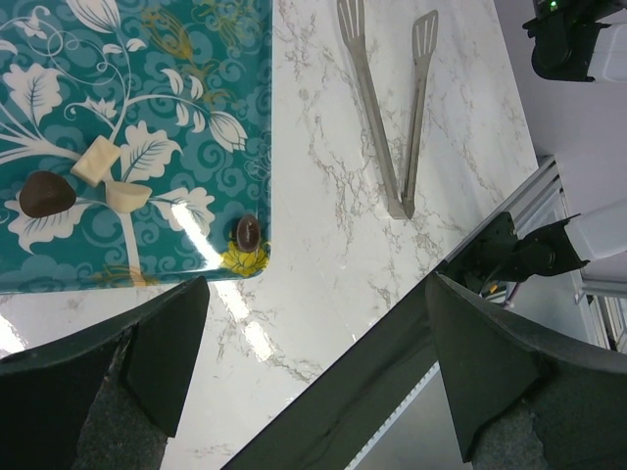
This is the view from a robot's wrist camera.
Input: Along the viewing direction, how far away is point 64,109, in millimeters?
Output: Approximately 289 millimeters.
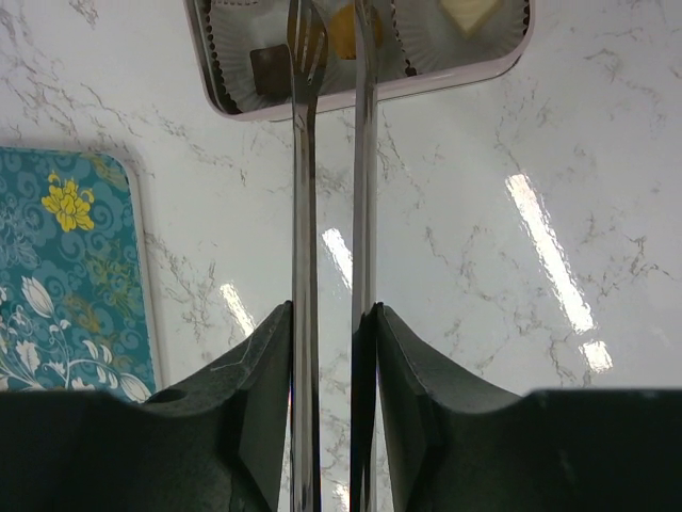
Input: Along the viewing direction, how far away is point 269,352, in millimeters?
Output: Approximately 99 millimeters.
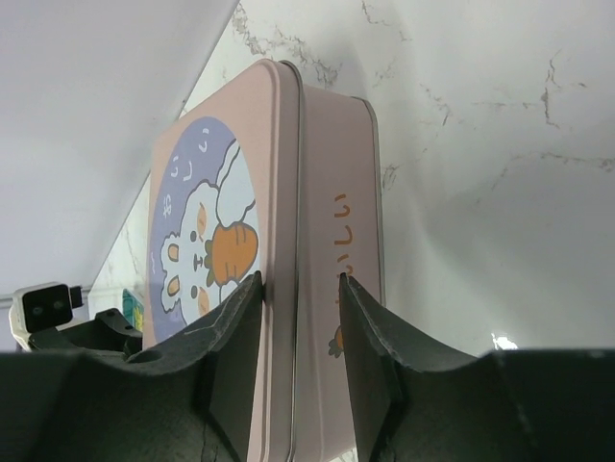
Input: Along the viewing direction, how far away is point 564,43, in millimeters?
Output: Approximately 123 millimeters.
